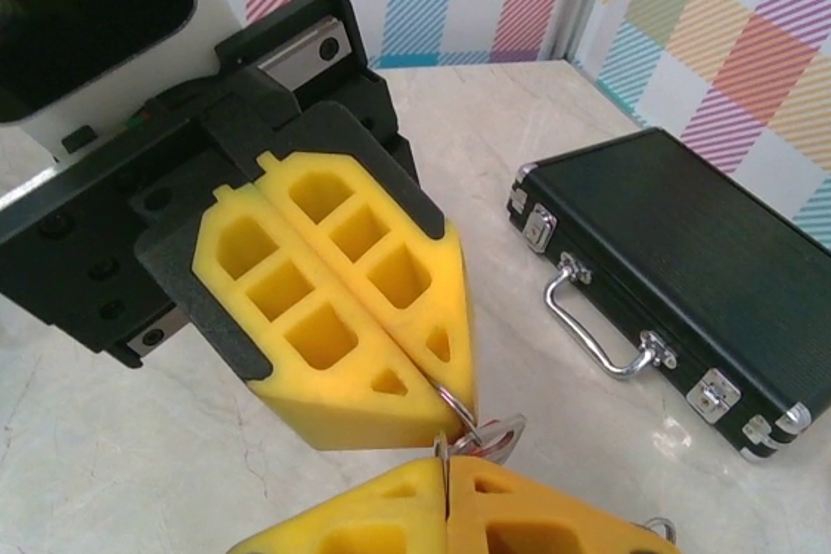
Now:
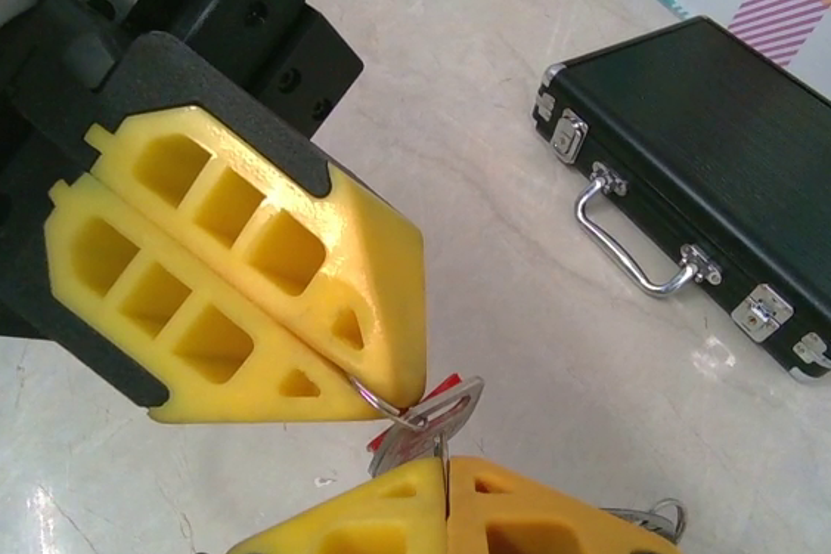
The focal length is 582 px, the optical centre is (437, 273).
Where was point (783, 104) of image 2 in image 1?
[728, 207]
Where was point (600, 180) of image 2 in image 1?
[567, 269]
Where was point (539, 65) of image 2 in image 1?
[513, 162]
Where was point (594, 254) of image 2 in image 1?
[561, 337]
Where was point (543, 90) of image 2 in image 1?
[517, 186]
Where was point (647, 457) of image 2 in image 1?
hidden
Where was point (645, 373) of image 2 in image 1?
[608, 450]
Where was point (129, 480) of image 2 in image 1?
[108, 544]
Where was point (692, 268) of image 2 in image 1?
[651, 352]
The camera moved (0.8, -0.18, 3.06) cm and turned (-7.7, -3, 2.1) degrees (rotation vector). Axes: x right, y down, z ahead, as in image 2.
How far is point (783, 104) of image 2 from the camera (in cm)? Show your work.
Match in image 1: (728, 207)
Lens distortion: small
With the camera's turn undone = (728, 207) rotated by (7.7, 3, -2.1) degrees = (771, 111)
Disparity in x = 771 - 783 = -12 px
Pixels from centre = 771 - 437 = 334 px
Depth = (focal length * move right - pixels from centre * move ahead) / disparity = (582 * 0.8 - 334 * 3.06) / (-12) = (465.6 - 1022.04) / (-12) = -556.44 / (-12) = 46.4 cm
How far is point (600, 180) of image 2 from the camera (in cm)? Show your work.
Match in image 1: (567, 269)
Lens distortion: small
With the camera's turn undone = (567, 269) rotated by (7.7, 3, -2.1) degrees = (599, 184)
Disparity in y = 184 - 180 = 4 px, too small to triangulate
Estimated depth ~ 44.9 cm
